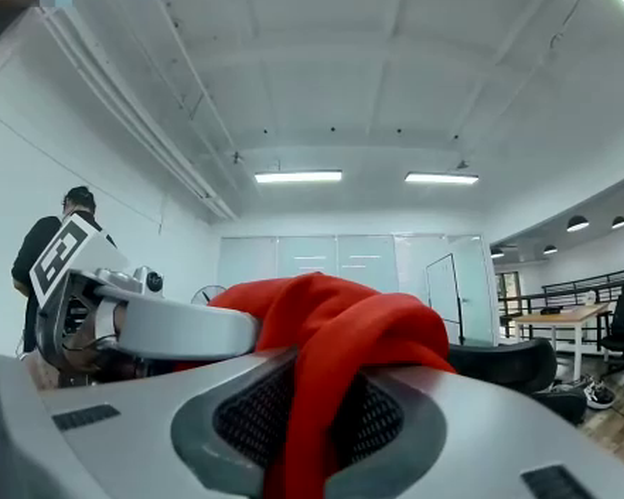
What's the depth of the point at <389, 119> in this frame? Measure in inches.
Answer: 113.1 in
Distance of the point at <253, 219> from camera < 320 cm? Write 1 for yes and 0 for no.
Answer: 0
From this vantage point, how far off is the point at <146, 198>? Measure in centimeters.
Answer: 236.5 cm
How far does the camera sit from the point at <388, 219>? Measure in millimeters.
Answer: 4100 mm
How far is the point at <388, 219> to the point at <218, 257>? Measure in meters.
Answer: 3.451 m
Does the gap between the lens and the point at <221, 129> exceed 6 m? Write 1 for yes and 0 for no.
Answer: 0
